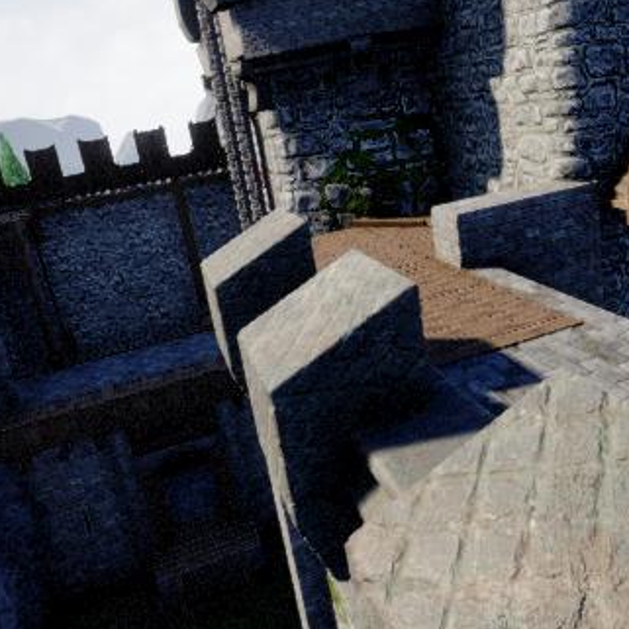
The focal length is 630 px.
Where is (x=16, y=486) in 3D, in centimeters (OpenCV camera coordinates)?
(-823, 471, 1809)

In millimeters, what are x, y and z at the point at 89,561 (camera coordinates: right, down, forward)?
(-6698, 7298, 19576)

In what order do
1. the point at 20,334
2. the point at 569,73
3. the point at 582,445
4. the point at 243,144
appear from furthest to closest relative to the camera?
1. the point at 20,334
2. the point at 243,144
3. the point at 569,73
4. the point at 582,445

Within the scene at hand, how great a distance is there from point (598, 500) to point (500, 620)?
56 cm

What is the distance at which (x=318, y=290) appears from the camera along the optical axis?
213 inches

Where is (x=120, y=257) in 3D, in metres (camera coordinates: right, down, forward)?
(-7.34, -2.24, 24.01)

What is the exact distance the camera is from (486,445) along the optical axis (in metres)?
2.88

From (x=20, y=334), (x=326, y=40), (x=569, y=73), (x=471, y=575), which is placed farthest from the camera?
(x=20, y=334)

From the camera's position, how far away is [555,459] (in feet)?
8.54

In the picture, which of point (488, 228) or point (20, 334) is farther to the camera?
point (20, 334)

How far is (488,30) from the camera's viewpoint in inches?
497

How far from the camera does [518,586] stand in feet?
7.46

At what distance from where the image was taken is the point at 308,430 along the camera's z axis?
4639mm

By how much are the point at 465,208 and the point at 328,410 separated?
24.4 ft

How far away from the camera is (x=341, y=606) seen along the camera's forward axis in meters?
10.9

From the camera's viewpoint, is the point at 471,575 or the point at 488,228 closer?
the point at 471,575

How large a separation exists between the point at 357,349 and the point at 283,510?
7.73 m

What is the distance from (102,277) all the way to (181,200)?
4.14m

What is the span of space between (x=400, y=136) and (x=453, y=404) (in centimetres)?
1175

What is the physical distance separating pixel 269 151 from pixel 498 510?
51.9 feet

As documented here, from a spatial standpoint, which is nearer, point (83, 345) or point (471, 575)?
point (471, 575)

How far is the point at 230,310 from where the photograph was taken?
7349 mm

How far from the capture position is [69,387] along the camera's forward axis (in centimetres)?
1970
